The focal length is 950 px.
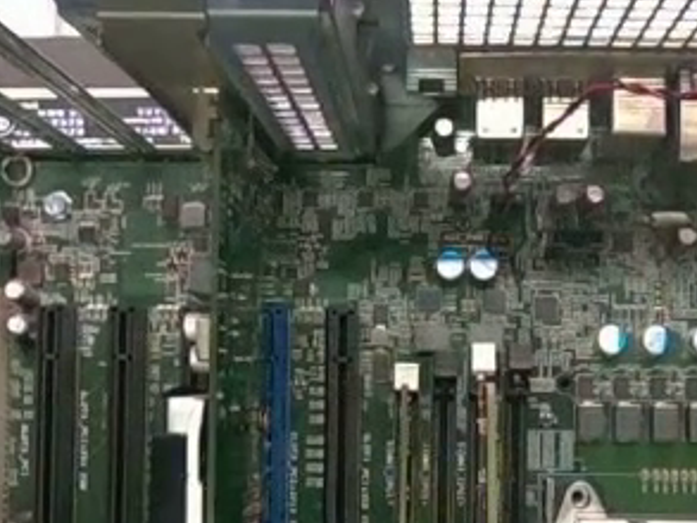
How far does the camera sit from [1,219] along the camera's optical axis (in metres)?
0.285

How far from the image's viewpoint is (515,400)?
260 millimetres

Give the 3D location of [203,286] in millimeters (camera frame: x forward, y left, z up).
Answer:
(214, 32, -6)

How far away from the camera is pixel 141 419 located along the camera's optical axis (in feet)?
0.888

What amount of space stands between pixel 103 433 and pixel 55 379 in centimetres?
2.0

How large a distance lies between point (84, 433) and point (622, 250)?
0.534 feet

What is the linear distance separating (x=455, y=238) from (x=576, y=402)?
5.8 centimetres

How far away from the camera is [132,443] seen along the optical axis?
27.0cm

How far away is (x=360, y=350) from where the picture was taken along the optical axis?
0.269 meters

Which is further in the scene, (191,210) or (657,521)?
(191,210)

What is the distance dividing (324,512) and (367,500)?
1.3cm

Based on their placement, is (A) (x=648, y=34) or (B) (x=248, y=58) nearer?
(B) (x=248, y=58)

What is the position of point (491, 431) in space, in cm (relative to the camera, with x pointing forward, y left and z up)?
(26.1, -4.0, -4.8)

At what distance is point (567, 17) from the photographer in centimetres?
22.1

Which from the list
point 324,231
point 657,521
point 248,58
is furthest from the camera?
point 324,231

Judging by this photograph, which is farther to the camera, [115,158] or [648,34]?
[115,158]

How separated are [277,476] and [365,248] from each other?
69 mm

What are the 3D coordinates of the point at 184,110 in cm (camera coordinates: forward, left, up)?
(22.7, 3.8, 3.5)

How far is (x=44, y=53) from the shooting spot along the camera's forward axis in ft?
0.653

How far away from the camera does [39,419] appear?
267 millimetres

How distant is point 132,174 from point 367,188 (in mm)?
69

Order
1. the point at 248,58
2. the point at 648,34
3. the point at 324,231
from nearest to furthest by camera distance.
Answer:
the point at 248,58
the point at 648,34
the point at 324,231

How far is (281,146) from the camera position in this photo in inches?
10.22
